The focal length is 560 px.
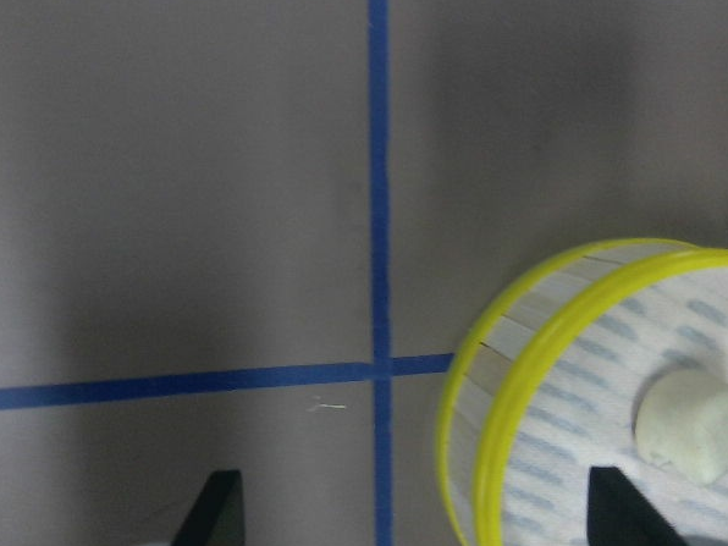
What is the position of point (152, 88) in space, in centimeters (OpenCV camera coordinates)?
(-9.4, -8.2, 25.2)

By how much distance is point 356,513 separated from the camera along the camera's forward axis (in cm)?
29.9

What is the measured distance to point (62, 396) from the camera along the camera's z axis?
261 mm

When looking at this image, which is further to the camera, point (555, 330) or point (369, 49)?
point (369, 49)

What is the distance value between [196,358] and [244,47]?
147mm

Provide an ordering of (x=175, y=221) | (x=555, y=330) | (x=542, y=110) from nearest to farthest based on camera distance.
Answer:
1. (x=555, y=330)
2. (x=175, y=221)
3. (x=542, y=110)

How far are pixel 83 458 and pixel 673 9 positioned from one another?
1.235 ft

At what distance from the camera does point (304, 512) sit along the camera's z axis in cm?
29.3

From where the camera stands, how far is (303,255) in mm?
276

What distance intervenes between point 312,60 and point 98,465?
0.710 feet

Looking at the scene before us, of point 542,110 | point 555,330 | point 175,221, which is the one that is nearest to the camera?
point 555,330

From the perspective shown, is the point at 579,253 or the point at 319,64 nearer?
the point at 319,64

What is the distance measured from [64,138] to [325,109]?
0.381 ft

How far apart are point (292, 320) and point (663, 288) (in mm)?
173

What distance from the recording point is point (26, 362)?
25.6 centimetres

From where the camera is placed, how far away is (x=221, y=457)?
280mm

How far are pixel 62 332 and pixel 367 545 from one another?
0.188m

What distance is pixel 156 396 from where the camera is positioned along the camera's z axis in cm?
27.0

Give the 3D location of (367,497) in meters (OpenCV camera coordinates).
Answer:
(0.002, 0.119, 0.299)

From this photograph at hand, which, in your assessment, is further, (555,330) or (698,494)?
(698,494)

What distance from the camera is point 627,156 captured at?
0.305 meters

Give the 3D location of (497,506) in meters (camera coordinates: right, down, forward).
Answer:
(0.057, 0.100, 0.241)

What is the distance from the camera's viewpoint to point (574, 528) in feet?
0.911
